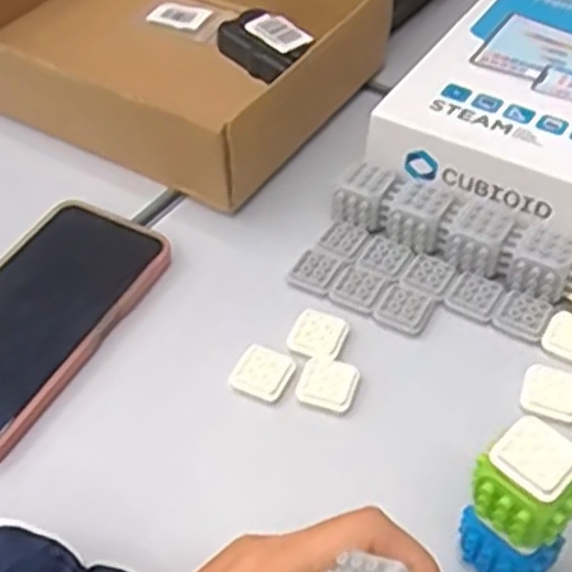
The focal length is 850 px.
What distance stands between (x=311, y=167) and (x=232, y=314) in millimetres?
144

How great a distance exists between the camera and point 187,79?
0.63 metres

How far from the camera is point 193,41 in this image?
652 mm

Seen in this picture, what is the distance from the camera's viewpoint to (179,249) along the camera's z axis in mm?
517

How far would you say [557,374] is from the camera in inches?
17.46

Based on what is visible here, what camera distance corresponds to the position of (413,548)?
319 mm

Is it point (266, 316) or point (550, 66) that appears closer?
point (266, 316)

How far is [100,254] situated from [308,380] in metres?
0.15

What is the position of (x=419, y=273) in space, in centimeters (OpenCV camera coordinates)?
(7.6, -0.7, 48.9)

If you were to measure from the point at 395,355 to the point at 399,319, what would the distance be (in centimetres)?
2.3

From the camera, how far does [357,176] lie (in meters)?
0.51

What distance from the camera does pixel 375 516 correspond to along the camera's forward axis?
12.64 inches

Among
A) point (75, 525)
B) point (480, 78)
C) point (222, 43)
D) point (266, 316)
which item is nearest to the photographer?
point (75, 525)

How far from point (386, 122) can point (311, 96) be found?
0.215ft

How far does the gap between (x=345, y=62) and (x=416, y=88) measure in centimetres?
7.0

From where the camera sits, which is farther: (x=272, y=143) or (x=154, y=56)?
(x=154, y=56)

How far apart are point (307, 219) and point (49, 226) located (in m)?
0.16

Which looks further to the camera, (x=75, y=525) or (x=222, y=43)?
(x=222, y=43)

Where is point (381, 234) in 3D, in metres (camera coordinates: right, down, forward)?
(0.057, -0.031, 0.514)

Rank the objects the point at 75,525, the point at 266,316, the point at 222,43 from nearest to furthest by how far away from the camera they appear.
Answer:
the point at 75,525
the point at 266,316
the point at 222,43

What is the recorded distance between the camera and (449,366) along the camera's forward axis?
45.2 cm

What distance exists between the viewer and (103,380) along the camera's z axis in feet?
1.49

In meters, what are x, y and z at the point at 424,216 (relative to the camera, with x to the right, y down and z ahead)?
(0.079, -0.040, 0.488)
